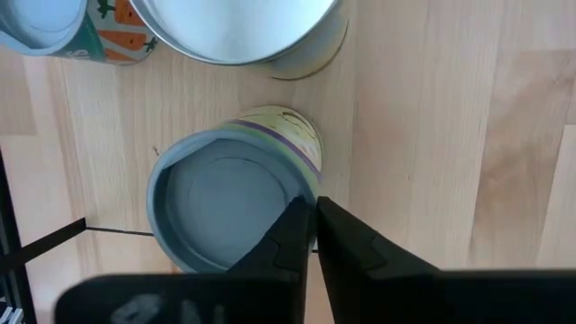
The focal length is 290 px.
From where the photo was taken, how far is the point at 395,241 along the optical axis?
0.234 metres

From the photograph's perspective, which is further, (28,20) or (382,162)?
(382,162)

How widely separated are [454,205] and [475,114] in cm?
6.9

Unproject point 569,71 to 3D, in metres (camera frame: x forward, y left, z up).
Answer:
(0.190, -0.185, 0.059)

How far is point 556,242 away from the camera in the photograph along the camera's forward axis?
0.703ft

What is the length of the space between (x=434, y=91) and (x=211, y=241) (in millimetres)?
181

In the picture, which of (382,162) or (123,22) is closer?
(123,22)

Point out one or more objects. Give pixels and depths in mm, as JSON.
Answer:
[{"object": "blue-topped can", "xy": [225, 202], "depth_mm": 111}]

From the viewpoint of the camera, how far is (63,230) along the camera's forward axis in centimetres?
20.3

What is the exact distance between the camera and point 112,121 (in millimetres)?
200

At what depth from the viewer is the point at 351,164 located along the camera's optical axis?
22.6cm

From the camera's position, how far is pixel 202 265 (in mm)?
113

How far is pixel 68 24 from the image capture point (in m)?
0.134

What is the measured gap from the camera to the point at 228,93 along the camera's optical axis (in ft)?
0.596

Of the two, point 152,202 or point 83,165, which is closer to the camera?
point 152,202

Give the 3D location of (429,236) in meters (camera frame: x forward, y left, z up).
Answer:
(0.229, -0.112, -0.059)

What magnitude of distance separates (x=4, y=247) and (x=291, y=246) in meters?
0.381

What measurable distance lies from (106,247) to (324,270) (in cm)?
27.4
